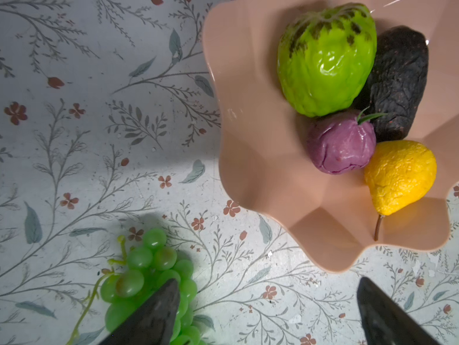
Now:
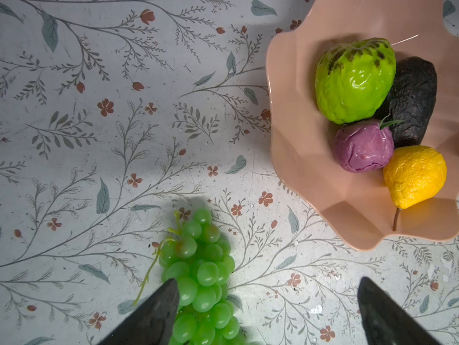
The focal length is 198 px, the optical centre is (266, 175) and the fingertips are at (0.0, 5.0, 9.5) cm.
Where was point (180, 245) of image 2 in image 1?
[121, 282]
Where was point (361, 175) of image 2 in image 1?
[339, 176]
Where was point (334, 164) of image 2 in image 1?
[308, 163]
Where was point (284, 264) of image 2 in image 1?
[257, 276]
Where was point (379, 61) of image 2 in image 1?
[354, 38]
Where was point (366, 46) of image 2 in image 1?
[338, 16]
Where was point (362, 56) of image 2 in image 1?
[331, 31]
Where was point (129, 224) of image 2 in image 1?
[70, 252]
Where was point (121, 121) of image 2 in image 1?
[39, 130]
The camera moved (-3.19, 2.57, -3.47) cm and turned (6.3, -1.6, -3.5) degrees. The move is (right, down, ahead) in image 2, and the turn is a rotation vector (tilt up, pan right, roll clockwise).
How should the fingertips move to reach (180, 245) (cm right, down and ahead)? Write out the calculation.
In image 1: (121, 282)
Lens distortion: small
Corrected for the turn = (121, 282) rotated by (-6.3, 1.6, 3.5) degrees = (113, 300)
Disparity in x = 113 - 180 = -67 px
Pixels from centre = 113 - 266 = -153 px
Depth = (focal length · move right - pixels from centre · move ahead) / disparity = (198 · (-3.19) - (-153) · (-3.47)) / (-67) = (-631.62 - 530.91) / (-67) = -1162.53 / (-67) = 17.4 cm
Right of the camera ≈ -7.6 cm
Down from the camera ≈ 5.7 cm
From the fingertips = (right, down, depth) - fingertips = (-7.6, 5.7, 17.4) - (0.0, 5.0, 9.5) = (-7.6, 0.7, 7.9) cm
If I closed now, would that point be between the fingertips? no
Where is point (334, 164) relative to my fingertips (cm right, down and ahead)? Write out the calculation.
In image 1: (308, 163)
Lens distortion: small
Corrected for the turn = (308, 163) rotated by (-6.3, 1.6, 3.5) degrees = (314, 188)
Disparity in y = 188 - 164 = 24 px
Pixels from centre = 188 - 175 = 13 px
Depth = (focal length · move down - pixels from centre · move ahead) / disparity = (198 · 2.57 - 13 · (-3.47)) / 24 = (508.86 - (-45.11)) / 24 = 553.97 / 24 = 23.1 cm
Right of the camera = (x - centre x) · depth / focal length = (334 - 266) · 23.1 / 198 = 7.9 cm
Down from the camera = (y - centre y) · depth / focal length = (164 - 175) · 23.1 / 198 = -1.3 cm
From the fingertips = (right, down, depth) - fingertips = (7.9, -1.3, 23.1) - (0.0, 5.0, 9.5) = (7.9, -6.3, 13.6) cm
If I closed now, would that point be between the fingertips? no
